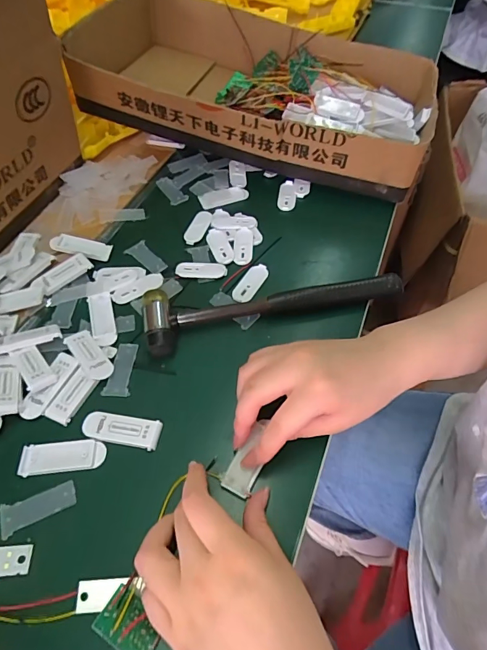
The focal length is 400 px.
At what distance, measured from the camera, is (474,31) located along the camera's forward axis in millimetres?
1031

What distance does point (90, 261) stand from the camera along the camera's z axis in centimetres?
40.8

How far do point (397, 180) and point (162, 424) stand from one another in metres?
0.34

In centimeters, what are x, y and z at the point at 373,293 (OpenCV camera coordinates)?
(12.0, -3.0, 37.1)

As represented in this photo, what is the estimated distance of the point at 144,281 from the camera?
1.298ft

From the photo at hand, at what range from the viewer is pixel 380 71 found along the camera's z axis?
0.50m

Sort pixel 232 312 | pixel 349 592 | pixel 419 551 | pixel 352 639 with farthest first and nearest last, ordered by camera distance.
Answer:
1. pixel 349 592
2. pixel 352 639
3. pixel 419 551
4. pixel 232 312

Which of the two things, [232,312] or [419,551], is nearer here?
[232,312]

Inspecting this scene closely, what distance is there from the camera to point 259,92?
45.9cm

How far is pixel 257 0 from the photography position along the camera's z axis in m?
0.72

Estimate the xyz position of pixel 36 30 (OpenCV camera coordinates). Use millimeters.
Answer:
(-181, -258, 348)

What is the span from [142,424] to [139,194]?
0.28 m

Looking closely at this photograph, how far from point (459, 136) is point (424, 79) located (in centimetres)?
65.1

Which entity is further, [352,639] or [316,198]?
[352,639]

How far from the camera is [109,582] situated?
0.849 feet

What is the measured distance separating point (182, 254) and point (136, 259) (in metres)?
0.05

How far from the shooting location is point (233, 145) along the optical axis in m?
0.45

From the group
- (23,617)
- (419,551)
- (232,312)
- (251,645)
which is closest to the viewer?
(251,645)

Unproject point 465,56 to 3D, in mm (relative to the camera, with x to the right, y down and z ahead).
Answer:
(613, -744, 1067)

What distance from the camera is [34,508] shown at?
0.939 ft

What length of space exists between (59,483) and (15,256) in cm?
22.1

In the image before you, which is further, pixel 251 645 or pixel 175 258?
pixel 175 258

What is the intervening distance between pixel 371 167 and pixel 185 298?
241 mm
